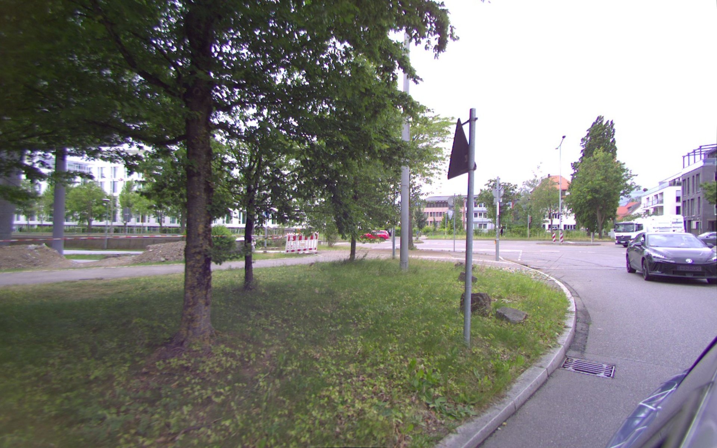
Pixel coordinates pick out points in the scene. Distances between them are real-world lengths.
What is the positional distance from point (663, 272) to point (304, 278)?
10593 mm

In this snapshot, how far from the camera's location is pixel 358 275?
389 inches

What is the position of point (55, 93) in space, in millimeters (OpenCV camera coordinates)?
(-3381, -1373, 4202)

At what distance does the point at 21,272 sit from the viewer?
467 inches

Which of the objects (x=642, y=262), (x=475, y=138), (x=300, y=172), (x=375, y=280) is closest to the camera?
(x=475, y=138)

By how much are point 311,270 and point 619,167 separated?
4995cm

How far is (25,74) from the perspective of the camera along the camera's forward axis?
8.89 feet

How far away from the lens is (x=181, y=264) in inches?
555

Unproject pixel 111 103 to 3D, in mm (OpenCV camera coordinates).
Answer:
(-2229, -1031, 3407)

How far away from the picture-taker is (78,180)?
27.9 feet

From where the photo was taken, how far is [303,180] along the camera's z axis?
21.9 feet

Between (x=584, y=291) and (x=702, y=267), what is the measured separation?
170 inches

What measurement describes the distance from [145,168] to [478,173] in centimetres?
2574

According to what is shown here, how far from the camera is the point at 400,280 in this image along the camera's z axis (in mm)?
9014

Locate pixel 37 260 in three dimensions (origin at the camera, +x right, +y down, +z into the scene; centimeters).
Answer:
(-1161, 143, 1359)

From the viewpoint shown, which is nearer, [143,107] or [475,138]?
[143,107]

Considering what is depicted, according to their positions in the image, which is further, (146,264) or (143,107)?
(146,264)

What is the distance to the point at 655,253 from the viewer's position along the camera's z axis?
11.3 metres

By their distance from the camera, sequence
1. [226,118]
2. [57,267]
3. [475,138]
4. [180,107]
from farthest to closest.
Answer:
[57,267] > [475,138] > [226,118] > [180,107]

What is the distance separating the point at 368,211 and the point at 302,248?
852 centimetres

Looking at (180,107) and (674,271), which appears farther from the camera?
(674,271)

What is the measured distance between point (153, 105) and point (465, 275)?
7.87m

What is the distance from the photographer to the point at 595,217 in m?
55.7
